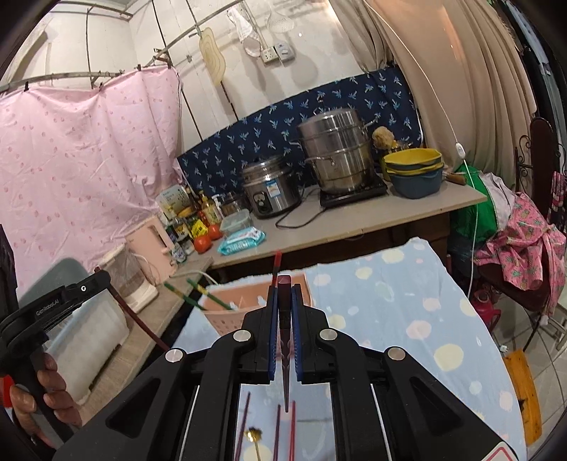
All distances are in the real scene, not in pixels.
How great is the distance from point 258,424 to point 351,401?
34.1 centimetres

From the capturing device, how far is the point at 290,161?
46.48 inches

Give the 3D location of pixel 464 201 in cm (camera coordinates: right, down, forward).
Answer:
(60.0, -12.3, 54.3)

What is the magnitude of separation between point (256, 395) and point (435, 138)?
4.022ft

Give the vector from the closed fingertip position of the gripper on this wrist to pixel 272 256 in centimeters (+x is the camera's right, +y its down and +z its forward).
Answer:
(-4.8, 3.4, 70.3)

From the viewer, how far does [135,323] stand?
55.9 centimetres

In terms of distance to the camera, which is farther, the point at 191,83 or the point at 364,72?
the point at 191,83

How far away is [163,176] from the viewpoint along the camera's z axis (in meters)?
1.153

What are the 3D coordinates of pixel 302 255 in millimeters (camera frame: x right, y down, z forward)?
(68, 67, 839)

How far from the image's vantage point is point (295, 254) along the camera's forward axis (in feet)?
2.758

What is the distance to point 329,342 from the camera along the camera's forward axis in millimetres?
70

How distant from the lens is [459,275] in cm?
84.6

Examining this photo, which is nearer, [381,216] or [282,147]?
[381,216]

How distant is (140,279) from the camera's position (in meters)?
0.692

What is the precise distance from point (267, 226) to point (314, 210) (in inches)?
8.36

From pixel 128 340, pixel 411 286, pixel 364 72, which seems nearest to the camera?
pixel 411 286

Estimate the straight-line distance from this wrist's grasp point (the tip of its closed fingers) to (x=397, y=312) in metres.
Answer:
0.339

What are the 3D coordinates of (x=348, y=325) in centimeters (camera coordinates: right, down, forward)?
(12.4, 16.9, 39.2)

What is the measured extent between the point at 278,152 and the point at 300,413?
1.169 meters

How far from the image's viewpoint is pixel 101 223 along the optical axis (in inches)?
27.69

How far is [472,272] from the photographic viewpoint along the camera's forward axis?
616mm

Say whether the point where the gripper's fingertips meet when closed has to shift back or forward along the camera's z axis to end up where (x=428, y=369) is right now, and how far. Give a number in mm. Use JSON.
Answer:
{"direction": "forward", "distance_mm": 111}

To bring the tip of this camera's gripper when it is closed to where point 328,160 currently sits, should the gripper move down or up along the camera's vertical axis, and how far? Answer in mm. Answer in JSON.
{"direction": "up", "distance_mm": 329}

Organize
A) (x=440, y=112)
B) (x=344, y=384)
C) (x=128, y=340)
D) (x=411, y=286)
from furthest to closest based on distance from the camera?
1. (x=440, y=112)
2. (x=128, y=340)
3. (x=411, y=286)
4. (x=344, y=384)

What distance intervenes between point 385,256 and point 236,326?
40.5cm

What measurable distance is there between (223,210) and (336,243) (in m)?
0.710

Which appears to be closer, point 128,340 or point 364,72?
point 128,340
